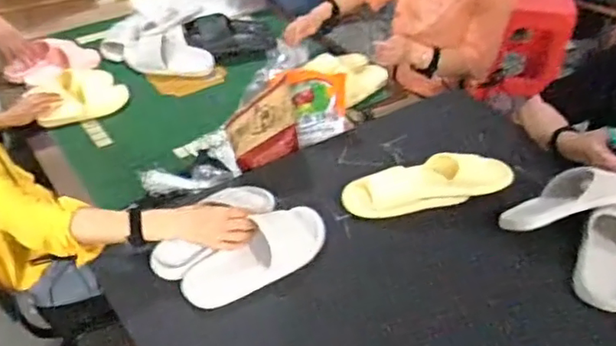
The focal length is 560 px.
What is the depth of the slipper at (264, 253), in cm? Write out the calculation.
Edge pixels: (181, 293), (321, 217)
Actual span parallel to the image plane: about 27.9 cm
Apparent span = sqrt((321 - 181)^2 + (293 - 217)^2) = 159 px
Depth = focal length * actual span / apparent span = 560 * 27.9 / 159 = 98.3 cm
